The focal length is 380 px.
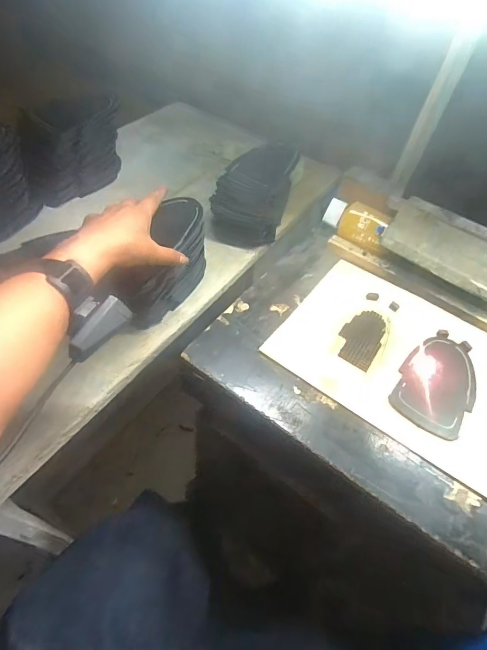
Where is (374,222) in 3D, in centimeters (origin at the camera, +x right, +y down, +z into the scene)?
(22.1, -17.3, 63.9)

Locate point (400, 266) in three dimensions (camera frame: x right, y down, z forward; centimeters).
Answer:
(25.9, -9.7, 62.3)

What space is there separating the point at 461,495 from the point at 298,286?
13.76 inches

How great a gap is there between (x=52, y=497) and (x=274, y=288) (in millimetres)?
869

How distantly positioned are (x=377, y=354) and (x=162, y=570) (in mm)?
445

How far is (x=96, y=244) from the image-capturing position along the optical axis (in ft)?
1.307

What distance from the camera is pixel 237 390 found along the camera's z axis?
482mm

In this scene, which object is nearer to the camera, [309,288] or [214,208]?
[309,288]

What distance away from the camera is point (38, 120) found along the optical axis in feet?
2.074

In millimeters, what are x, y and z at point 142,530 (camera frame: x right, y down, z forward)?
(-161, 328, 605)

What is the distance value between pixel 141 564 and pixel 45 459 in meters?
0.228

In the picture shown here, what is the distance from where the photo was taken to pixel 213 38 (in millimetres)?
823

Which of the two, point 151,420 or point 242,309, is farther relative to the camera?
point 151,420

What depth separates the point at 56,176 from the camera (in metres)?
0.686

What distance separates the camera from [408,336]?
563 millimetres

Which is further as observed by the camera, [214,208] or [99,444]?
[99,444]

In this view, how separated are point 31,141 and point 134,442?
2.778 ft

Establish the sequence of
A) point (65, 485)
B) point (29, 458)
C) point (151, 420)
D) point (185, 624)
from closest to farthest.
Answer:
point (29, 458) → point (185, 624) → point (65, 485) → point (151, 420)

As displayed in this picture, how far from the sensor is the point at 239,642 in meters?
0.509

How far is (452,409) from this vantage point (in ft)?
1.594

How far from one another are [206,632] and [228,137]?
0.936 meters

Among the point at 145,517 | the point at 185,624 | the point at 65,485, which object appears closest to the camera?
the point at 185,624

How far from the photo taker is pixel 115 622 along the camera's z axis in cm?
45.7
